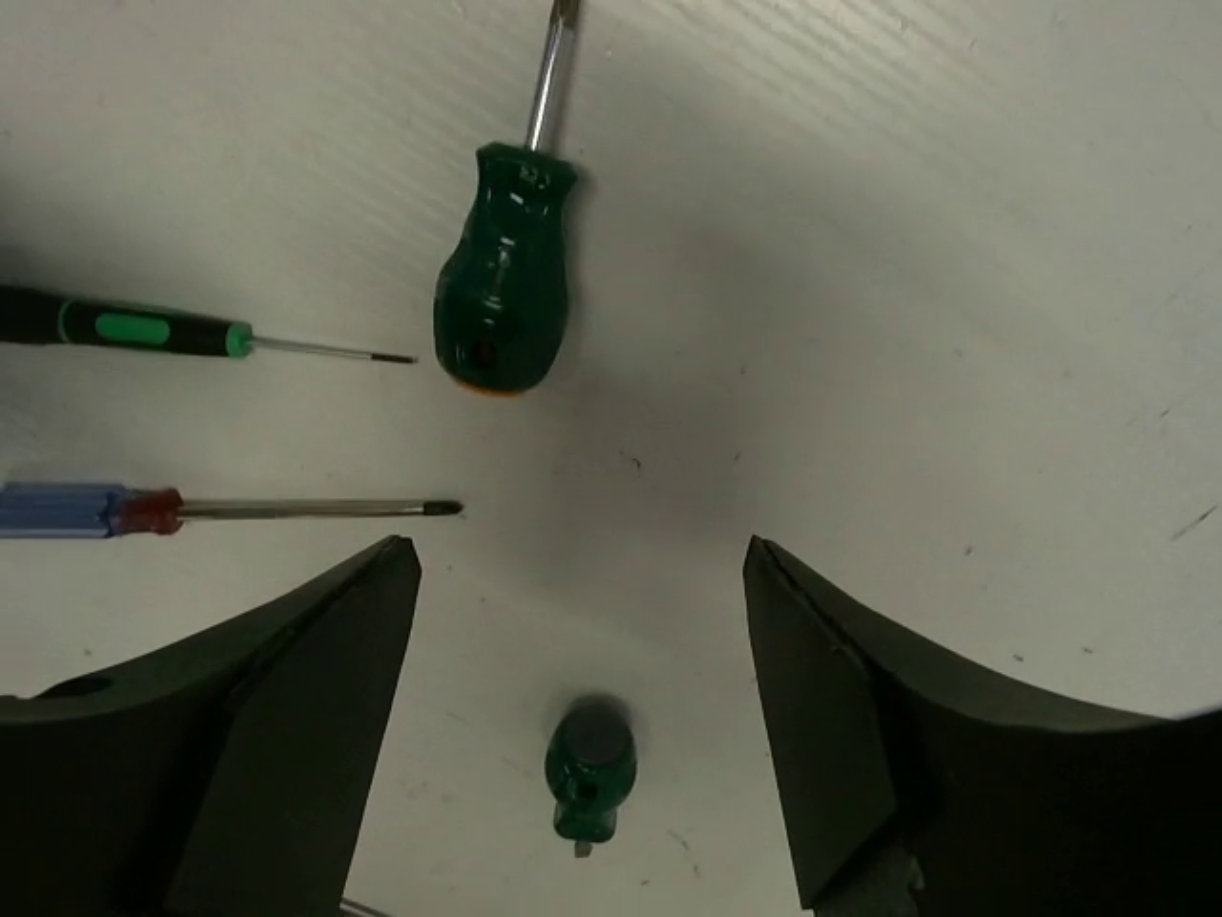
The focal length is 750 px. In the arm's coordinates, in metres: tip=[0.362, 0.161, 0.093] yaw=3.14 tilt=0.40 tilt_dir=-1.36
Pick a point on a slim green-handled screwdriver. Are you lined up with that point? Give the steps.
Slim green-handled screwdriver: pixel (35, 316)
Going straight down, the gripper lands at: (615, 397)
Gap right in the picture ≈ -0.165 m
Gap up in the picture ≈ 0.024 m
Picture right, in the arm's axes = (cos(yaw), sin(yaw)) = (cos(3.14), sin(3.14)) = (-1.000, 0.002)
Picture up, in the arm's axes = (-sin(yaw), cos(yaw)) = (-0.002, -1.000)
Move = gap right · picture right + gap up · picture up = -0.165 · (-1.000, 0.002) + 0.024 · (-0.002, -1.000) = (0.165, -0.024) m
New position = tip + move = (0.362, 0.161) + (0.165, -0.024) = (0.527, 0.137) m
Distance to move = √(0.165² + (-0.024)²) = 0.167 m
Lined up (within 0.02 m)? 0.167 ≥ 0.02, so no
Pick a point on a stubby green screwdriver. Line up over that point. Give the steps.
Stubby green screwdriver: pixel (503, 285)
Going straight down, the gripper lands at: (615, 397)
Gap right in the picture ≈ -0.024 m
Gap up in the picture ≈ 0.041 m
Picture right, in the arm's axes = (cos(yaw), sin(yaw)) = (cos(3.14), sin(3.14)) = (-1.000, 0.002)
Picture up, in the arm's axes = (-sin(yaw), cos(yaw)) = (-0.002, -1.000)
Move = gap right · picture right + gap up · picture up = -0.024 · (-1.000, 0.002) + 0.041 · (-0.002, -1.000) = (0.024, -0.041) m
New position = tip + move = (0.362, 0.161) + (0.024, -0.041) = (0.386, 0.120) m
Distance to move = √(0.024² + (-0.041)²) = 0.048 m
Lined up already (within 0.02 m)? 0.048 ≥ 0.02, so no
